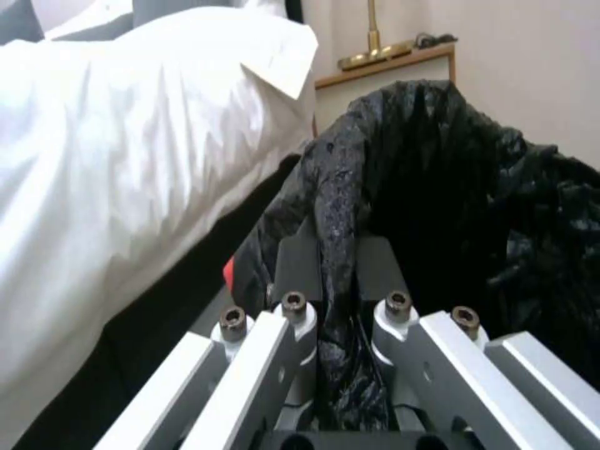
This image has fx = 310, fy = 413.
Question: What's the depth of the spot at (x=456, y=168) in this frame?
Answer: 19 cm

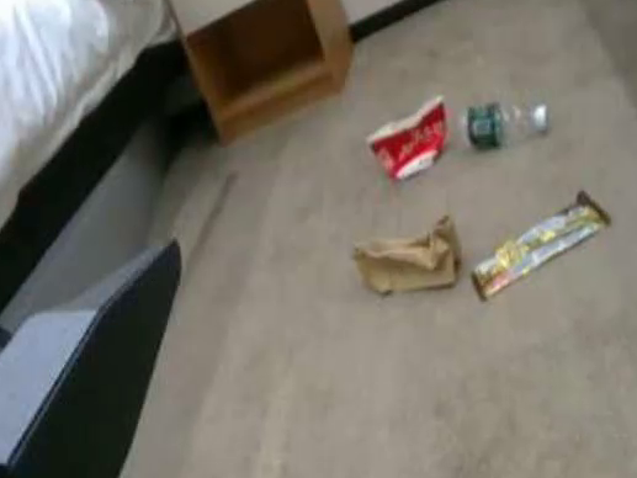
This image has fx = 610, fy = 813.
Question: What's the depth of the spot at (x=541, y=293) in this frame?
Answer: 83 cm

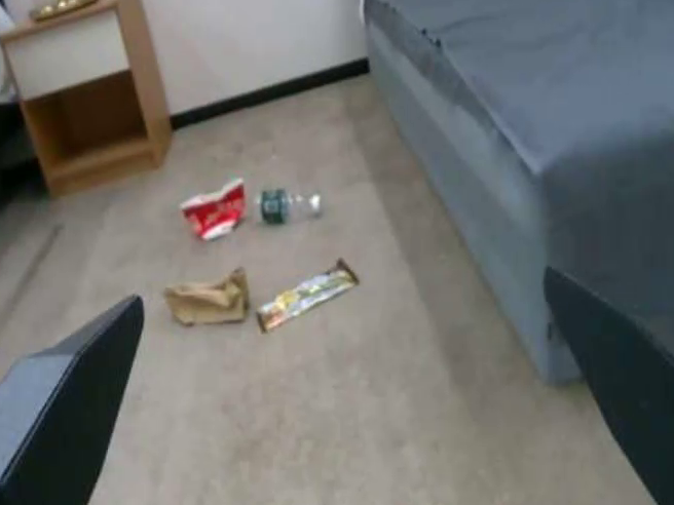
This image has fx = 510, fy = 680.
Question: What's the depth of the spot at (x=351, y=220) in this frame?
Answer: 123 cm

